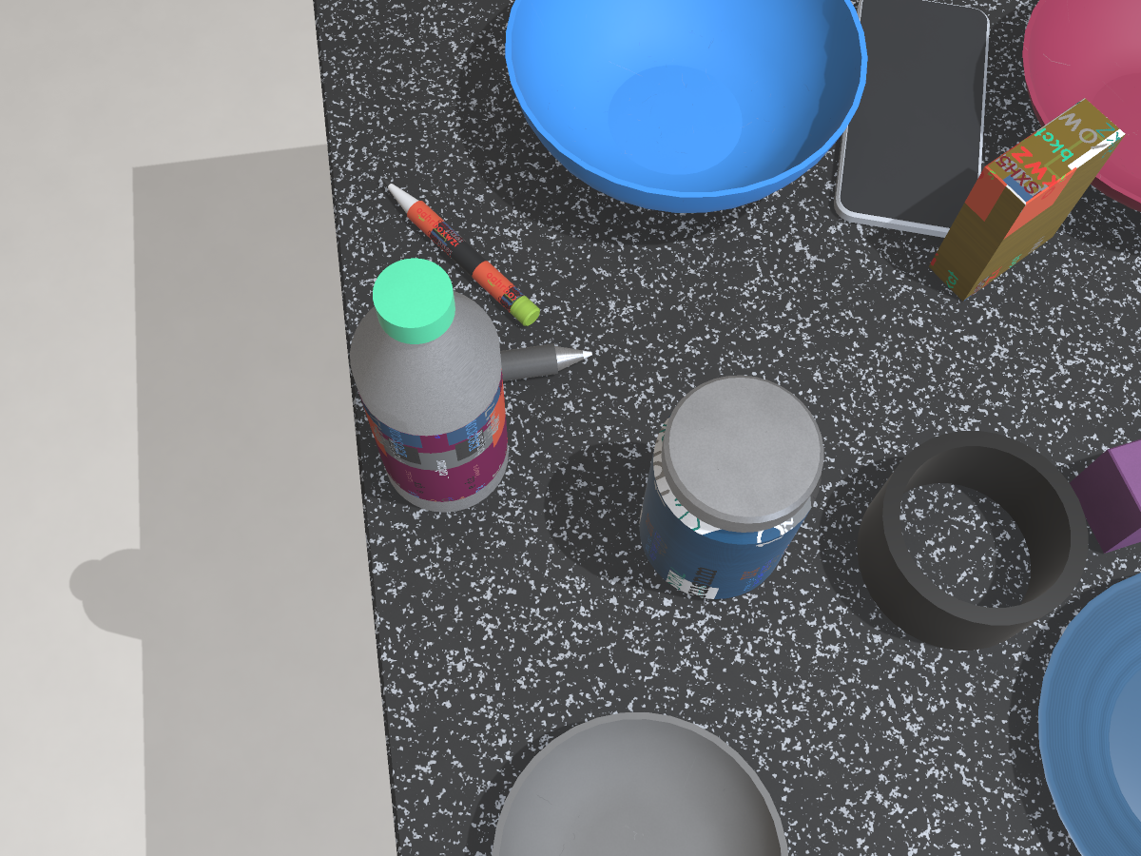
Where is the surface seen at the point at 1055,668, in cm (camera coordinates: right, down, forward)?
(21.8, 10.8, 53.5)

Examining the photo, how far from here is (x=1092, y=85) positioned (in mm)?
684

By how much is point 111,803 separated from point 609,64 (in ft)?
2.76

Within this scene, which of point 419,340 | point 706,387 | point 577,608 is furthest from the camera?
point 577,608

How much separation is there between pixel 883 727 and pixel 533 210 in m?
0.32

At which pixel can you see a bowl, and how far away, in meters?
(686, 92), 0.678 meters

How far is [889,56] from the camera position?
2.249ft

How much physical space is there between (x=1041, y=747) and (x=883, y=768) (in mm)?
68

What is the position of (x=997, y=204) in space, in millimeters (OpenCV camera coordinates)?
(202, -106, 564)

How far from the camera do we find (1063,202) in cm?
59.5

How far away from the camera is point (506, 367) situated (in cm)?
59.6

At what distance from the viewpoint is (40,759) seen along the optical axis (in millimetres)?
1131

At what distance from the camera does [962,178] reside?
0.65 meters

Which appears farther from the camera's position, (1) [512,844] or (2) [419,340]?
(1) [512,844]

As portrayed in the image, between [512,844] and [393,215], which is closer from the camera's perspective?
[512,844]

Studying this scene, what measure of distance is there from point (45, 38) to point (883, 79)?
1.18m

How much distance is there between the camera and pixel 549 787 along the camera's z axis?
0.52m

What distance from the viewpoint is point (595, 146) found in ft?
2.16
